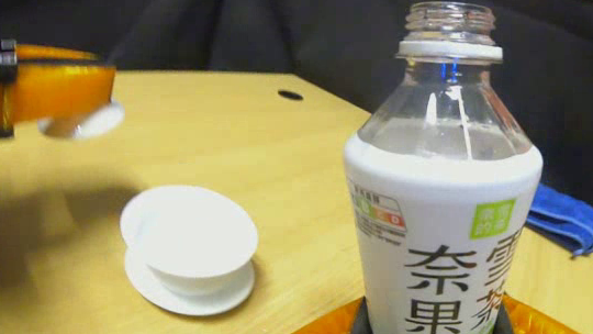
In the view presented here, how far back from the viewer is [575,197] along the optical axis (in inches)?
16.21

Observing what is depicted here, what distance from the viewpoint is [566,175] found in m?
0.416

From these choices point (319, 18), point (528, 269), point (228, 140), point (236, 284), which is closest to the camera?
point (236, 284)

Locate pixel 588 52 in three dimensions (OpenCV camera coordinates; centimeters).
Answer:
(39.4, -18.8, 34.3)

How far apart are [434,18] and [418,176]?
0.163 feet

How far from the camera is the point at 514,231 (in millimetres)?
79

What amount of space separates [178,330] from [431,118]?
21.0 centimetres

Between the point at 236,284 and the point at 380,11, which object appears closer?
the point at 236,284

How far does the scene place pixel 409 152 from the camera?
0.078 metres

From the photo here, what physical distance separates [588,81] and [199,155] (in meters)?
0.535

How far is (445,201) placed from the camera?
0.073 m

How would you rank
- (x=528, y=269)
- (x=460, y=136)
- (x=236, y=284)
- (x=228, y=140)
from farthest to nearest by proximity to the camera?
(x=228, y=140) → (x=528, y=269) → (x=236, y=284) → (x=460, y=136)

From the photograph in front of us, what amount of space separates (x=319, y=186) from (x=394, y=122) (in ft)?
1.030

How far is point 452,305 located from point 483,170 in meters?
0.048

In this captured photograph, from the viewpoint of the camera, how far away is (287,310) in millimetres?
231

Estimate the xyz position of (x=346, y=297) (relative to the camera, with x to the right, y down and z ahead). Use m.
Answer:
(0.031, 0.111, 0.249)

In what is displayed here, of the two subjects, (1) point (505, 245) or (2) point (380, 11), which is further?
(2) point (380, 11)

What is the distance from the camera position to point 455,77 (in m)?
0.082

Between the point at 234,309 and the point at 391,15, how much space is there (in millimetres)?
618

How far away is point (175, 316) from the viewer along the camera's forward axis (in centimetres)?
20.7

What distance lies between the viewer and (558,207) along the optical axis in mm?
368

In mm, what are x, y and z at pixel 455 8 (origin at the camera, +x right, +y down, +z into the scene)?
(39, -49, 79)

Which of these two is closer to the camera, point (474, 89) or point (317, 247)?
point (474, 89)
